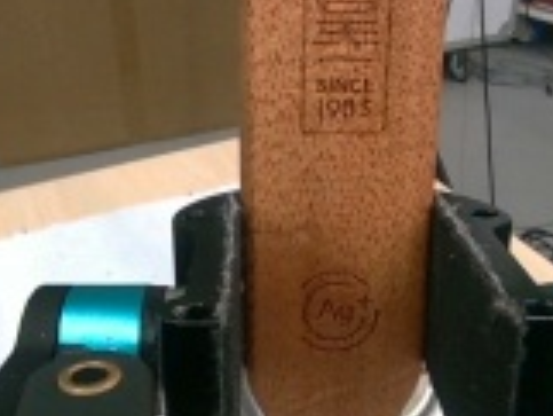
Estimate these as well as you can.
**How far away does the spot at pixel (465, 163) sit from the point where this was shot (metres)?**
About 2.048m

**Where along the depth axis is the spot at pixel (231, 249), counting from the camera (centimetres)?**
About 9.1cm

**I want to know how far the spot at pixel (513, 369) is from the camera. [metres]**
About 0.074m

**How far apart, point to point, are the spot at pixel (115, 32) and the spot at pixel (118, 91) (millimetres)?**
About 155mm

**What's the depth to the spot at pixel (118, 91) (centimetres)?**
About 195.8cm

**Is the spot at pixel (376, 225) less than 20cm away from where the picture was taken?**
Yes

